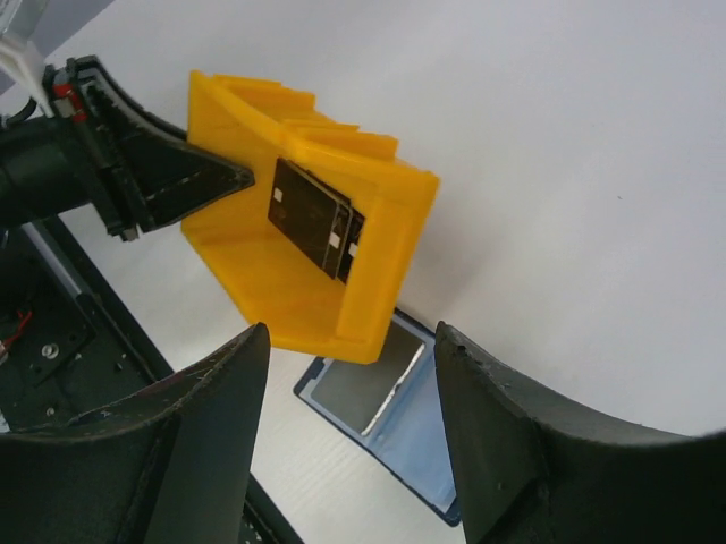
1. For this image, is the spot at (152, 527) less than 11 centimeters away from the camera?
Yes.
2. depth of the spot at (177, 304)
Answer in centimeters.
Roughly 39.8 centimeters.
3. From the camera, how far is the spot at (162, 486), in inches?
Roughly 2.6 inches.
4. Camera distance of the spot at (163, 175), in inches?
Roughly 11.4 inches.
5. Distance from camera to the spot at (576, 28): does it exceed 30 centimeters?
Yes.
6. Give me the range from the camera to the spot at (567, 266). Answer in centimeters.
Roughly 35.2 centimeters.
